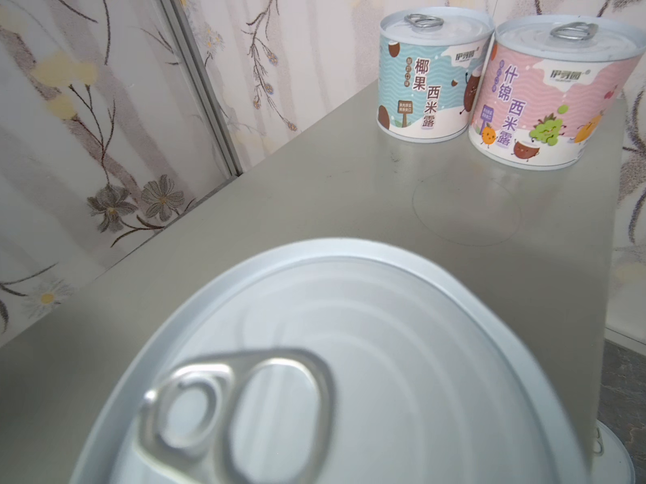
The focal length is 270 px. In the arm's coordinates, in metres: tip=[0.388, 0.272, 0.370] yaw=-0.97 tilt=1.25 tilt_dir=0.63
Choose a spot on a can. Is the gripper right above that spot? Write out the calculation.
Can: pixel (434, 42)
Spot straight below the gripper: (340, 397)
Gap right in the image ~ 0.061 m
Gap up in the image ~ 0.157 m
Image right, in the arm's axes = (cos(yaw), sin(yaw)) = (cos(-0.97), sin(-0.97)) = (0.565, -0.825)
Image up, in the arm's axes = (-sin(yaw), cos(yaw)) = (0.825, 0.565)
Move = gap right * image right + gap up * image up = 0.061 * (0.565, -0.825) + 0.157 * (0.825, 0.565) = (0.164, 0.038) m
Target = tip + move = (0.388, 0.272) + (0.164, 0.038) = (0.552, 0.310) m
Length of the move = sqrt(0.164**2 + 0.038**2) = 0.168 m
Lined up (within 0.02 m)? 0.168 >= 0.02, so no
